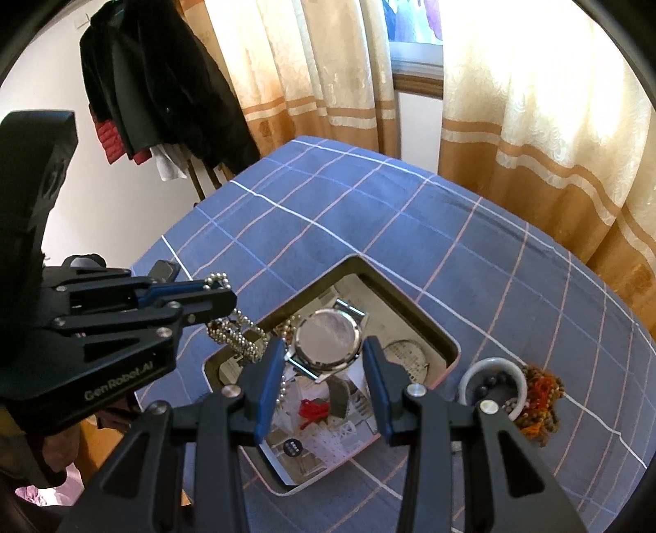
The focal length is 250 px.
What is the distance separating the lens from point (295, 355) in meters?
0.120

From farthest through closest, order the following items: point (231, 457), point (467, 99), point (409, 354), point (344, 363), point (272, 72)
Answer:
1. point (272, 72)
2. point (467, 99)
3. point (409, 354)
4. point (344, 363)
5. point (231, 457)

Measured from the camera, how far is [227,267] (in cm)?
34.2

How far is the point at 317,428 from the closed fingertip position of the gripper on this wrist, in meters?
0.131

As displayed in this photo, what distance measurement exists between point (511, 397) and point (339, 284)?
23.0 cm

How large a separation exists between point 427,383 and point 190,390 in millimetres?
259

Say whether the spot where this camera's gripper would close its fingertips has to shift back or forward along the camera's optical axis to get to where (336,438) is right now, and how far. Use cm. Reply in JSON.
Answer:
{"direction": "forward", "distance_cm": 7.0}

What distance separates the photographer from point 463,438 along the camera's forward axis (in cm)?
6.2

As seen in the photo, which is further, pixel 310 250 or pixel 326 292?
pixel 310 250

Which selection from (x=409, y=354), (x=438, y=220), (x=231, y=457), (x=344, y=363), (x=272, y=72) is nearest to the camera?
(x=231, y=457)

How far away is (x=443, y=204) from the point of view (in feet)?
1.072

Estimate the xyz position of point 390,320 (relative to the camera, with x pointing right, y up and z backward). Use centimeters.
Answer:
(7.3, -4.3, -25.3)

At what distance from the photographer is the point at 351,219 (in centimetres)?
34.4

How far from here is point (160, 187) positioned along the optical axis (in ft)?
3.589

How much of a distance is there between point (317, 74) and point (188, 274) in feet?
2.196

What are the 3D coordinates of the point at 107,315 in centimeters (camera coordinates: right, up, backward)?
(-9.1, -1.5, -7.8)

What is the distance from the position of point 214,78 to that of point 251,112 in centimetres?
23.3

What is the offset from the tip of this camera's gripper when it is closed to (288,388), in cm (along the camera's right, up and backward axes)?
(-3.4, -7.4, -10.6)

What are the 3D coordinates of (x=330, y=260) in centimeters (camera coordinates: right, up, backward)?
(1.2, 2.3, -31.2)

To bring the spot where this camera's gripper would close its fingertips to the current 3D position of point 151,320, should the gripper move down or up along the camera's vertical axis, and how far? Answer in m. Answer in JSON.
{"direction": "up", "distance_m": 0.018}

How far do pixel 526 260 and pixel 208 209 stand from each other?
21.12 inches

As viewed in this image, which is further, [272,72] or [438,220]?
[272,72]

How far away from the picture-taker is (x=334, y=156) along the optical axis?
1.481 ft

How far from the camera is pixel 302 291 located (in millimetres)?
247

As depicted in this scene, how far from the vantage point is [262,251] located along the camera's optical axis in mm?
344

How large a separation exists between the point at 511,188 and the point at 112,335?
74.7cm
